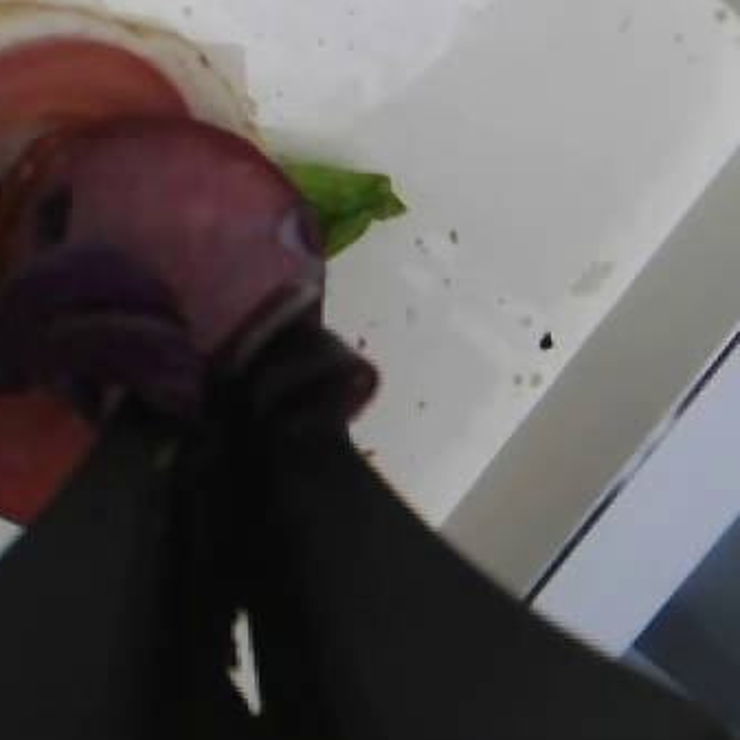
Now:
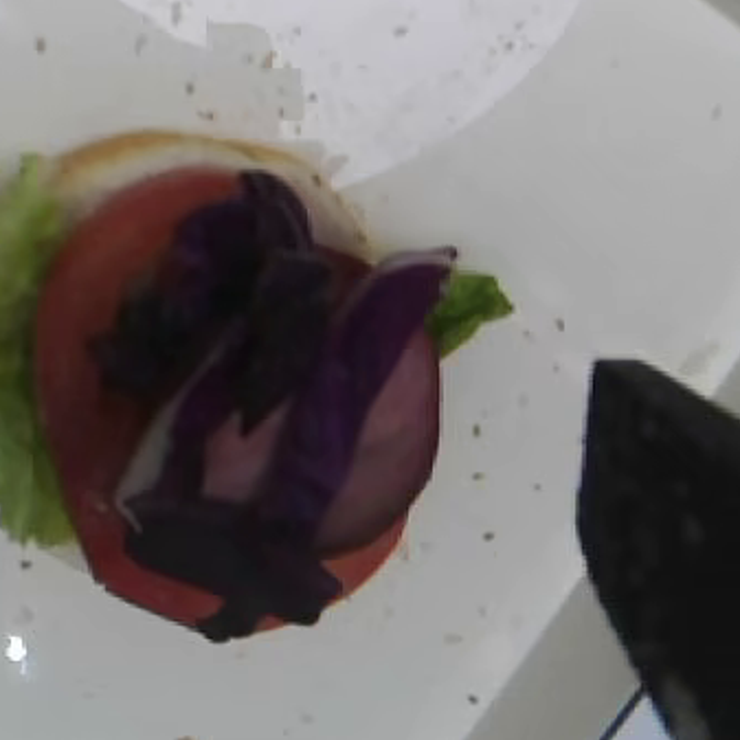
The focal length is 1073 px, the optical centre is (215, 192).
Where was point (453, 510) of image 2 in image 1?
hidden
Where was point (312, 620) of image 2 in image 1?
moved
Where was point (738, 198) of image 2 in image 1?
[639, 124]
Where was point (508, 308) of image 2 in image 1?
[400, 208]
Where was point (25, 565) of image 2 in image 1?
out of view
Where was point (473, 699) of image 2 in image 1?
hidden
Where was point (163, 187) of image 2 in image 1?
[30, 53]
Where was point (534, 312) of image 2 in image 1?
[428, 220]
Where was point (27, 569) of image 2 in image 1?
out of view
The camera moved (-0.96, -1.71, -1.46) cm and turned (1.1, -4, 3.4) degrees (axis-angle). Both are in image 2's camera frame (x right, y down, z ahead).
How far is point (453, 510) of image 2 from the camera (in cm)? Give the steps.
Same point in image 1: hidden, so can't triangulate
Estimated depth ≈ 24.7 cm
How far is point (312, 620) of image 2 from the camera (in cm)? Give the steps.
Same point in image 1: it moved, so can't triangulate
Estimated depth ≈ 18.1 cm
